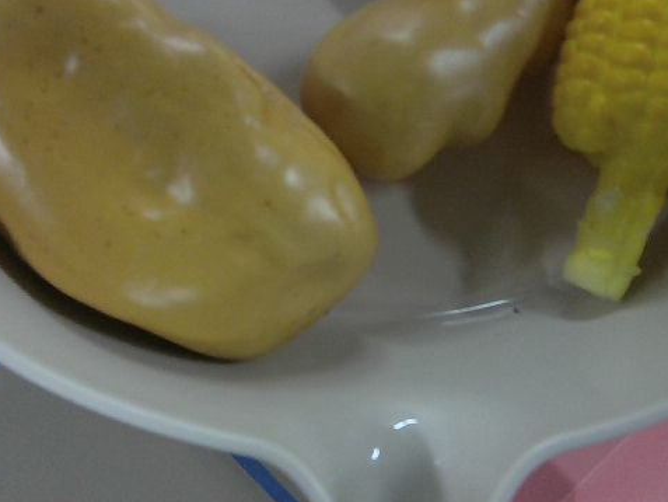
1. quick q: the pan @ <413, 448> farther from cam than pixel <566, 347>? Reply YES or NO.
NO
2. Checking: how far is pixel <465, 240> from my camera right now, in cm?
About 18.0 cm.
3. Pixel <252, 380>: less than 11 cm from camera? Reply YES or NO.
NO
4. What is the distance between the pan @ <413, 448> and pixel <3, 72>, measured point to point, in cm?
Just about 11.3 cm.
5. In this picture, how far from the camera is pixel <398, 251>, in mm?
I'd estimate 178 mm.
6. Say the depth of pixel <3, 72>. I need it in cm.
It's 13.4 cm away.
